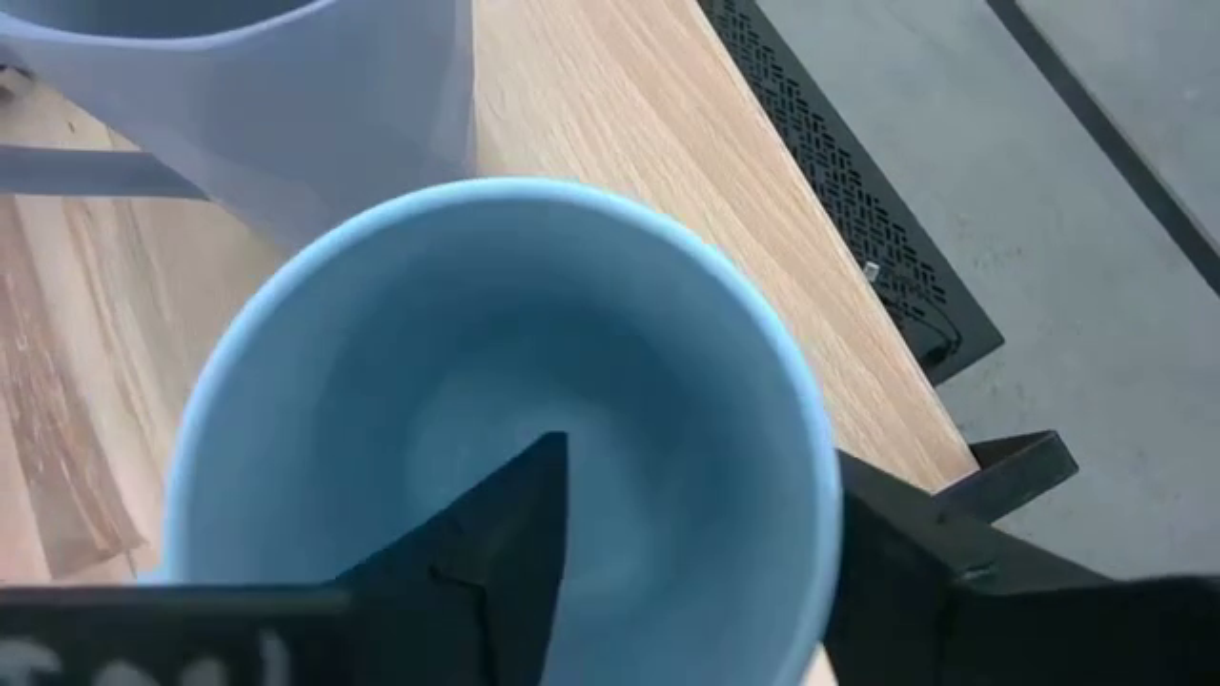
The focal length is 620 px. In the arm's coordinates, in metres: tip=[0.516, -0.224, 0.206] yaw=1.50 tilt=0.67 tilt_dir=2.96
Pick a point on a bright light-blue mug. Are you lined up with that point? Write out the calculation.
Bright light-blue mug: pixel (439, 420)
Where the gripper would land, going straight down: (649, 467)
Gap right in the image ~ -0.047 m
Gap up in the image ~ 0.011 m
Image right, in the arm's axes = (cos(yaw), sin(yaw)) = (cos(1.50), sin(1.50)) = (0.071, 0.997)
Image up, in the arm's axes = (-sin(yaw), cos(yaw)) = (-0.997, 0.071)
Move = gap right * image right + gap up * image up = -0.047 * (0.071, 0.997) + 0.011 * (-0.997, 0.071) = (-0.014, -0.046) m
Target = tip + move = (0.516, -0.224) + (-0.014, -0.046) = (0.502, -0.270) m
Length of the move = sqrt((-0.014)**2 + (-0.046)**2) = 0.048 m
Lined up (within 0.02 m)? 0.048 >= 0.02, so no
